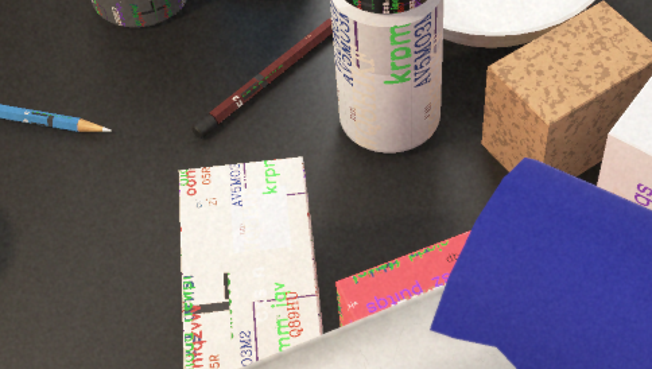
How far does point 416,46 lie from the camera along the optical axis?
0.627 meters

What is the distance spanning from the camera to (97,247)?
67.7cm

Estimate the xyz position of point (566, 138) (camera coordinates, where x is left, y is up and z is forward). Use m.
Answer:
(-0.132, 0.026, 0.642)

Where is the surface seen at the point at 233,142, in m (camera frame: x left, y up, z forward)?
(0.056, 0.026, 0.715)

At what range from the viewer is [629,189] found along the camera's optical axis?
1.659 feet

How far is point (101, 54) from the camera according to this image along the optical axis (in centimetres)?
76.4

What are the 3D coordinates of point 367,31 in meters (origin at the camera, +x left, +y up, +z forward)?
(-0.021, 0.080, 0.615)

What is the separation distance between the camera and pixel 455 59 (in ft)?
2.441

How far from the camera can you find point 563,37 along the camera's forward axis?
2.148 feet

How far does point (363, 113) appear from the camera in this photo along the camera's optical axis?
2.210 ft

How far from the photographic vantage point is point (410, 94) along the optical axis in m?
0.656

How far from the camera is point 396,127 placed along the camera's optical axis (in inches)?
26.65
